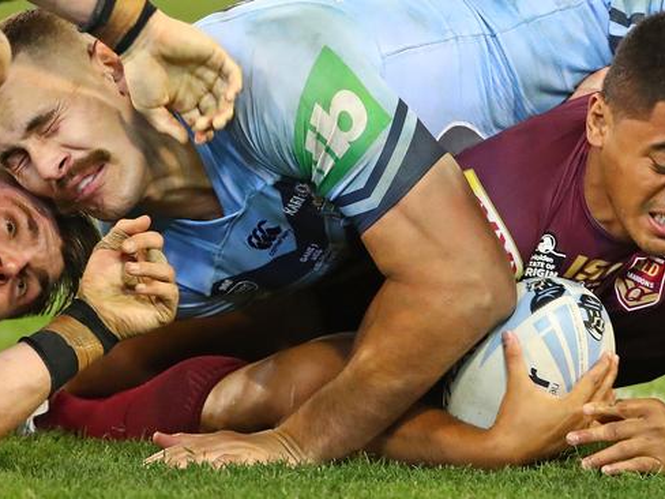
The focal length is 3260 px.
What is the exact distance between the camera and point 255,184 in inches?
373

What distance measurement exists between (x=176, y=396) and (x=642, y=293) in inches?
65.9

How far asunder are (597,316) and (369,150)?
85 centimetres

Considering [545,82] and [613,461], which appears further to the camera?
[545,82]

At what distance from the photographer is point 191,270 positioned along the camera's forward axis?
9.92 m

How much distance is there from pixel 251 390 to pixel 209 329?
1.15m

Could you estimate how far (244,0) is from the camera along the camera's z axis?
10291 mm

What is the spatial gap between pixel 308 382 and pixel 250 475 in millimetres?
1500

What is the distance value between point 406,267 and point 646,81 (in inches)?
35.6

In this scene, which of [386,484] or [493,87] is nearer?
[386,484]

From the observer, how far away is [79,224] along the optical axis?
10.3 meters

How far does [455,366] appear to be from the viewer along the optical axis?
915 centimetres

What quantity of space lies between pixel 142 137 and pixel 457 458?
1381 mm

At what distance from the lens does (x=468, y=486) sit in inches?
317

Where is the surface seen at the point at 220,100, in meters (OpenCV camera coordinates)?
(-0.30, -0.39, 8.62)

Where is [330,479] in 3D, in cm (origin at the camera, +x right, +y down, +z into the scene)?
(-1, 57, 816)

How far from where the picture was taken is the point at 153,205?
9.75 meters

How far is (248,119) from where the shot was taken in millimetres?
8931

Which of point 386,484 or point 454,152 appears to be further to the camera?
point 454,152

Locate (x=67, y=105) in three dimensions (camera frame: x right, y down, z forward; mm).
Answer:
(-758, -411, 9325)

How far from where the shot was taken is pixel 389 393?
347 inches
